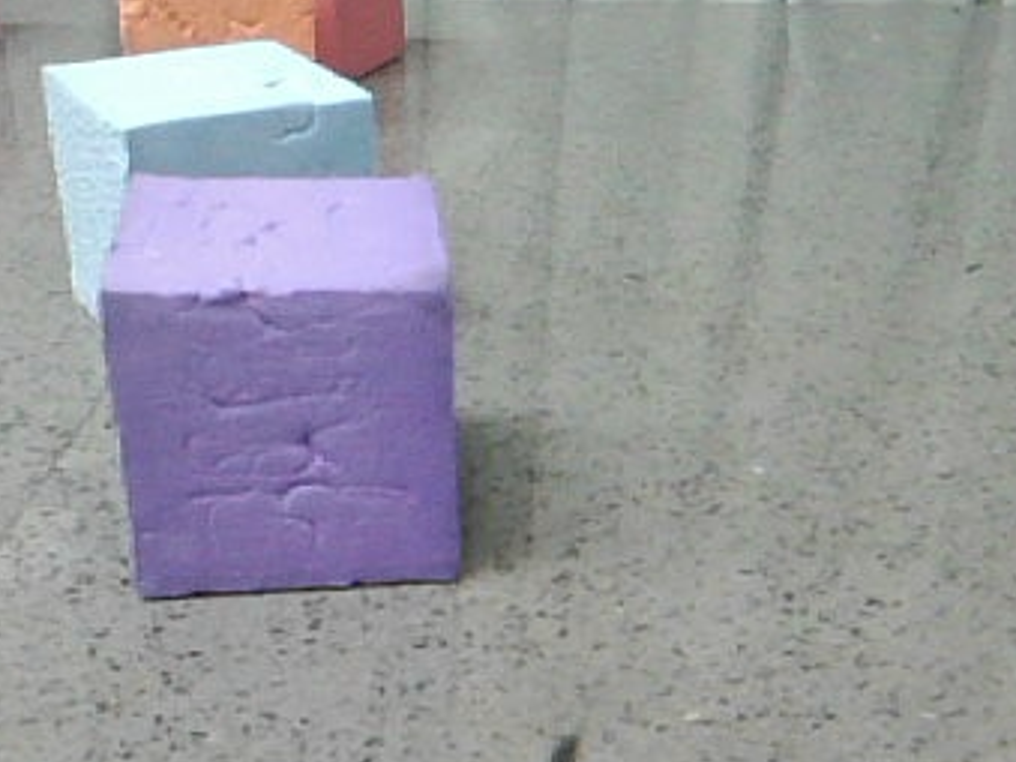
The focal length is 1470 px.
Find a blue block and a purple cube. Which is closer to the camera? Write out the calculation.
Blue block: at (241, 109), depth ~ 33.2 cm
Purple cube: at (274, 304), depth ~ 24.3 cm
Comparison: 24.3 < 33.2
Answer: purple cube
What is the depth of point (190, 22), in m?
0.493
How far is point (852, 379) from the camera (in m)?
0.350
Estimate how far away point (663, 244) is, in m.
0.429
